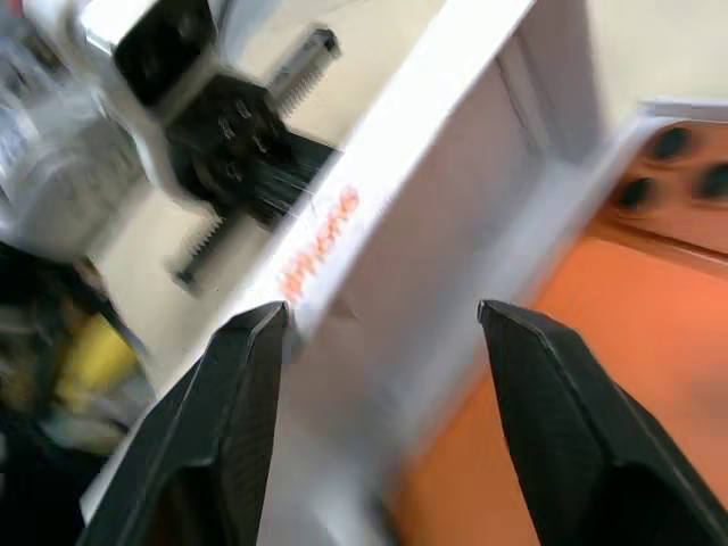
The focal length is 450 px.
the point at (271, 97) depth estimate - 17.5 cm
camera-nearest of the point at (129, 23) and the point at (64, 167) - the point at (129, 23)
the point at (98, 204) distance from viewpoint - 21.0 cm
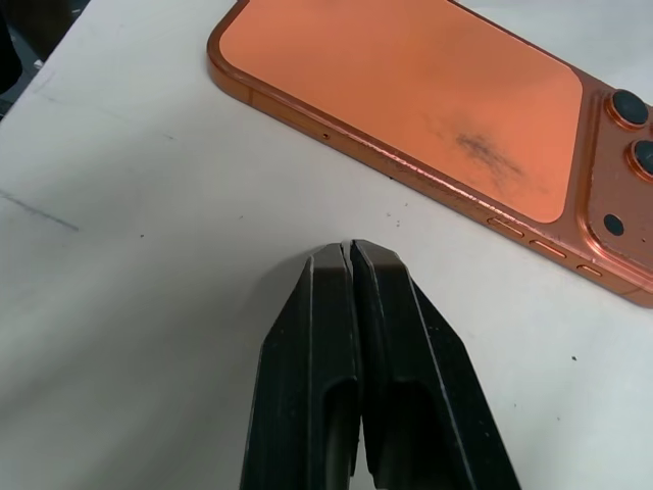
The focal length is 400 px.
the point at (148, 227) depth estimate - 9.8 cm
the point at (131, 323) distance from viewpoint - 9.0 cm
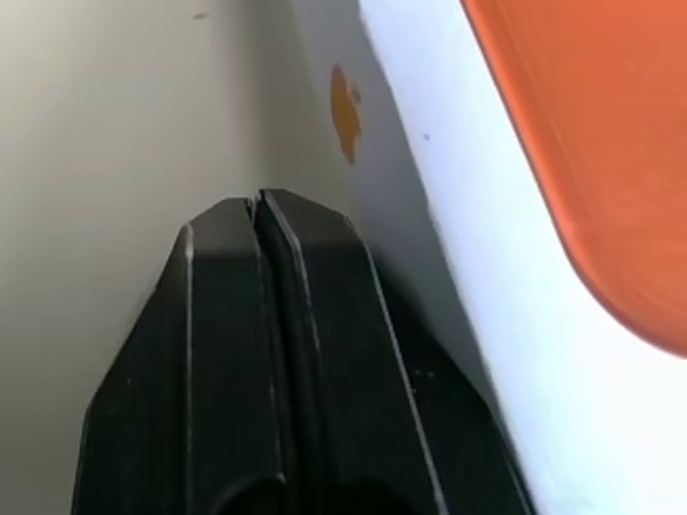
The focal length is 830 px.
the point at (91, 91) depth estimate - 12.1 cm
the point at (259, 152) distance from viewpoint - 12.0 cm
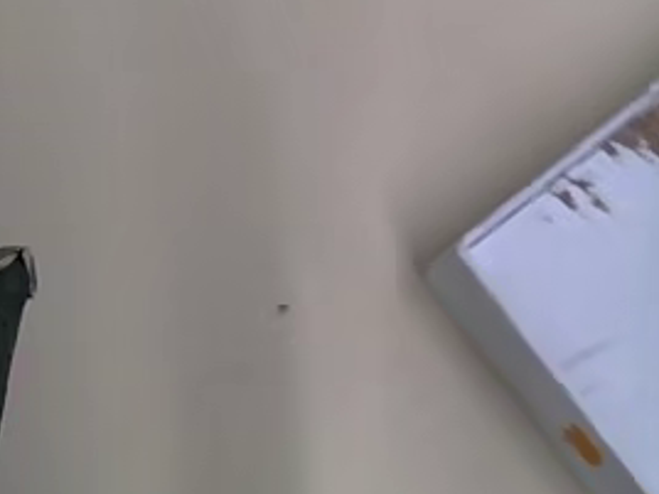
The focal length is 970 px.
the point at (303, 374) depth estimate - 22.9 cm
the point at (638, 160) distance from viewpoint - 26.2 cm
